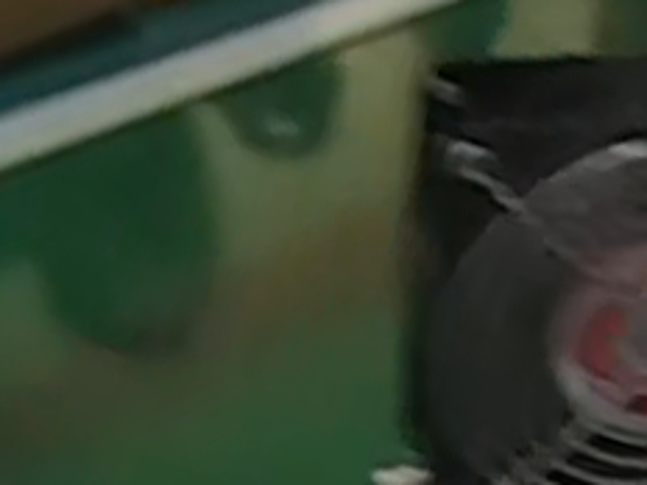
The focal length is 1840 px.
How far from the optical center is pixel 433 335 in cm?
43.9

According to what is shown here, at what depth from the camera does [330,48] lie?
128.1 cm

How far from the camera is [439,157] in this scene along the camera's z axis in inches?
16.29

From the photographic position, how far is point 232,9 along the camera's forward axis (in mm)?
1203

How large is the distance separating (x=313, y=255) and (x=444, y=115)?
43.12 inches

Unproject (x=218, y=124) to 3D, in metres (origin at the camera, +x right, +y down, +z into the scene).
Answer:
(-0.076, -0.087, 1.356)

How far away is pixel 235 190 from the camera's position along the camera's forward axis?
1453mm

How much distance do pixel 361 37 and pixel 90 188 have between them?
11.53 inches

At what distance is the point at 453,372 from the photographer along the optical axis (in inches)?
17.48

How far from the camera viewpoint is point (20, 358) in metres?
1.665

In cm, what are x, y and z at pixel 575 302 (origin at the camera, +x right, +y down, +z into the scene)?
(6.0, 1.4, 43.2)

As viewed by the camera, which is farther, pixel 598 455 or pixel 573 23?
pixel 573 23

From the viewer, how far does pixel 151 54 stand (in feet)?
3.971

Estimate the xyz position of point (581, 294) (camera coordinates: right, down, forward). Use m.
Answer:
(0.061, 0.012, 0.431)

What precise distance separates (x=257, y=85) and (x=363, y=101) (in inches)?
3.39

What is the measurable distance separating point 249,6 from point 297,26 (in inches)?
1.87

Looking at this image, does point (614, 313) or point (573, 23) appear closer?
point (614, 313)

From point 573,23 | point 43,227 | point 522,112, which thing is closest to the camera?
point 522,112

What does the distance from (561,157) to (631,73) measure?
0.034m

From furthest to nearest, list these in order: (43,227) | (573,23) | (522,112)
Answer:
1. (43,227)
2. (573,23)
3. (522,112)

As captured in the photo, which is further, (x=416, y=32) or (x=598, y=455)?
(x=416, y=32)

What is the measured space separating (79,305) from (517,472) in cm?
117.9

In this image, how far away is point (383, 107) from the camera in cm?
135.1
